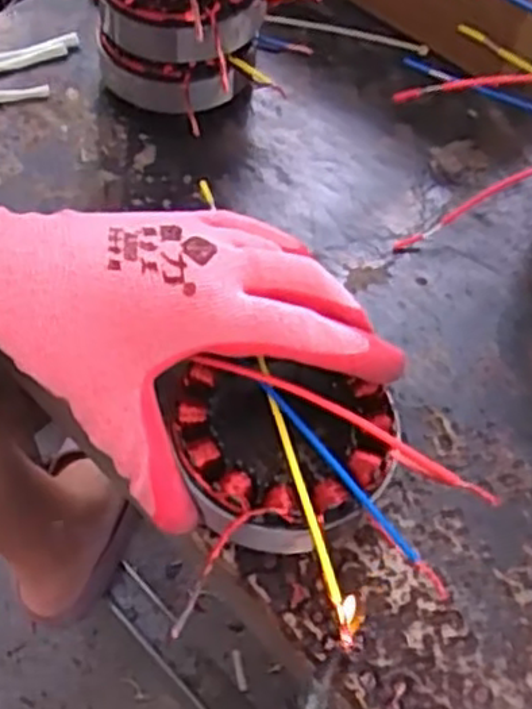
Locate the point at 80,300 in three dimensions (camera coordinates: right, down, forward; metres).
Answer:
(-0.064, -0.019, 0.286)

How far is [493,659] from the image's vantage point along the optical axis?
0.323m

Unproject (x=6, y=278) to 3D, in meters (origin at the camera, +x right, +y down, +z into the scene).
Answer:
(-0.089, -0.026, 0.281)

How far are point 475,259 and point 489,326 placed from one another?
0.130ft

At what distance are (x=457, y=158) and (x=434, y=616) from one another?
0.797ft

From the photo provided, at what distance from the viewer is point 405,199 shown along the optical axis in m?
0.441

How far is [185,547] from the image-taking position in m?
0.907

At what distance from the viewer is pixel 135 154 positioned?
0.443m

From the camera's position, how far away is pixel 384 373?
0.329 m

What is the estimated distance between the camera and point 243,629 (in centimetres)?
87.1

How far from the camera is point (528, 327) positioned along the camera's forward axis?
0.406 meters

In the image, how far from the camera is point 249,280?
1.014 feet

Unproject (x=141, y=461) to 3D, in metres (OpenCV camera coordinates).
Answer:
(-0.047, 0.039, 0.311)

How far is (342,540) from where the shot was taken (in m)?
0.341

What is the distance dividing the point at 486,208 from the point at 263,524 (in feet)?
0.704
